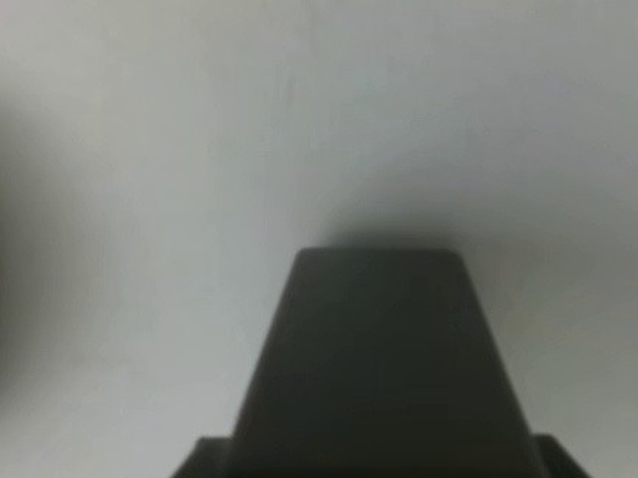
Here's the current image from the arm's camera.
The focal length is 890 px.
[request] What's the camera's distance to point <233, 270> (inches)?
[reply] Close to 7.6 inches.
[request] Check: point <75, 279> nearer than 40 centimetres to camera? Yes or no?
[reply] Yes
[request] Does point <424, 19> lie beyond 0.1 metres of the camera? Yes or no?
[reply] Yes
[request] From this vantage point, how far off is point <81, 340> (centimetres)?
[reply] Around 20.2 centimetres.
